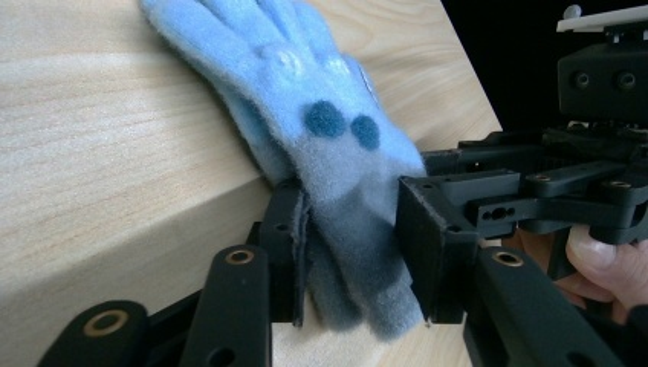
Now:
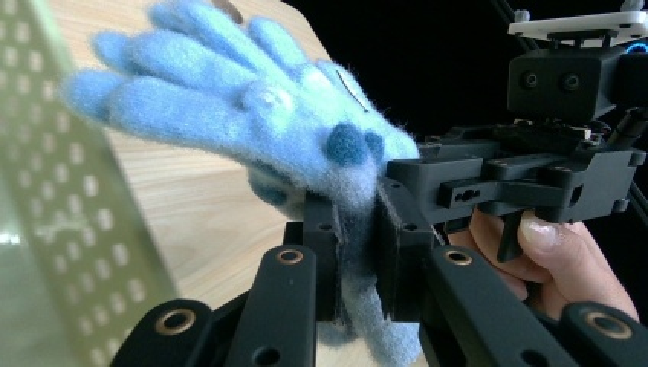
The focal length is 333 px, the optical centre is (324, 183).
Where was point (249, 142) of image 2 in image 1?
moved
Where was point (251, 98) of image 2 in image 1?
moved
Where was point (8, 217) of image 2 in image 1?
out of view
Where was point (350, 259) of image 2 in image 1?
moved
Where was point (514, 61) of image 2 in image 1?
moved
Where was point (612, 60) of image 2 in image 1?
out of view
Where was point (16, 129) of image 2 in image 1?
out of view
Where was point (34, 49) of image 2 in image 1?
out of view
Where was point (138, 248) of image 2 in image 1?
out of view
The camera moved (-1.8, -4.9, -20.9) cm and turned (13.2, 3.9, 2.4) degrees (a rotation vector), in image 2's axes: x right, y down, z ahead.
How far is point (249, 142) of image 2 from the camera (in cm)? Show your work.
In image 1: it moved, so can't triangulate
Depth by eye ~ 8.6 cm
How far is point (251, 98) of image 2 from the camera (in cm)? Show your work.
In image 1: it moved, so can't triangulate
Depth by eye ~ 8.6 cm
